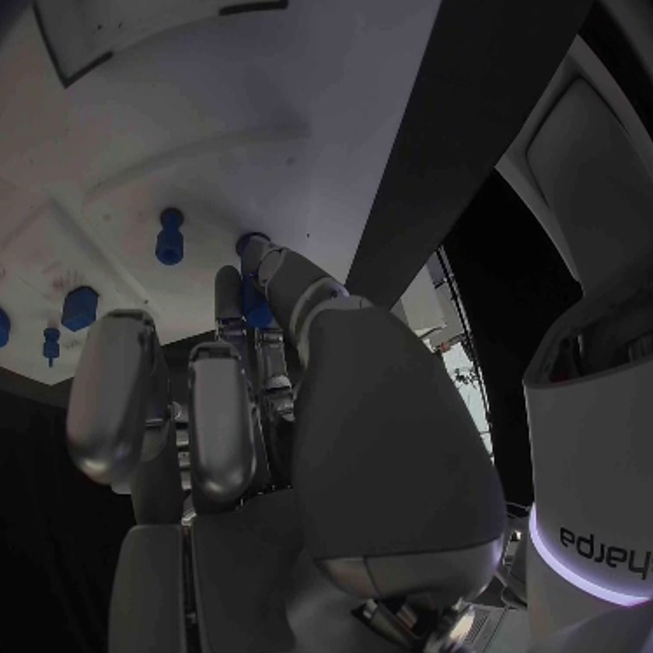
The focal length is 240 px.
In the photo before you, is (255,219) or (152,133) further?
(255,219)

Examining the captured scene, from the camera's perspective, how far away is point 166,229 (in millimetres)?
92

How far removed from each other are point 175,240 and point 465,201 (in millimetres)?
225

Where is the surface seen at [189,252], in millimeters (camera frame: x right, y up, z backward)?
(-81, 37, -123)

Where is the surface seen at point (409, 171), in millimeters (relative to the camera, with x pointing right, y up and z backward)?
(56, 83, -141)

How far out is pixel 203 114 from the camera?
73 mm

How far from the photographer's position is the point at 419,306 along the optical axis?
5.415ft

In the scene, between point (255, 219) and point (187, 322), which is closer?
point (255, 219)

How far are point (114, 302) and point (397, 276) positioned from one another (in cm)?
27.9

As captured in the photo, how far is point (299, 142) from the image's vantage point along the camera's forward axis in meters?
0.097

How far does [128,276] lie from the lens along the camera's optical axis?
11.4 cm

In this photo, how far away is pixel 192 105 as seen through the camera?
0.223ft

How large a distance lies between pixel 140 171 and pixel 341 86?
9.2cm

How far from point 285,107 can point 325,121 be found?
2.1cm

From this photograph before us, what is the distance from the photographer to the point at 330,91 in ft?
0.276

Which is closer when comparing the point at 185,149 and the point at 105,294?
the point at 185,149

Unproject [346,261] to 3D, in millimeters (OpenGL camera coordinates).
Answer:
(18, 47, -208)

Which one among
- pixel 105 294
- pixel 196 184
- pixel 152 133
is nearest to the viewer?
pixel 152 133

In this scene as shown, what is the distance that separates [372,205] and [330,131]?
65 mm

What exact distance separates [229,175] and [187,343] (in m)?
0.187

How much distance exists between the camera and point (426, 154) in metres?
0.131

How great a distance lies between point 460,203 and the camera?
186mm

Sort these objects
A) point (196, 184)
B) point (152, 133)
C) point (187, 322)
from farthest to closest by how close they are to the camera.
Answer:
point (187, 322), point (196, 184), point (152, 133)
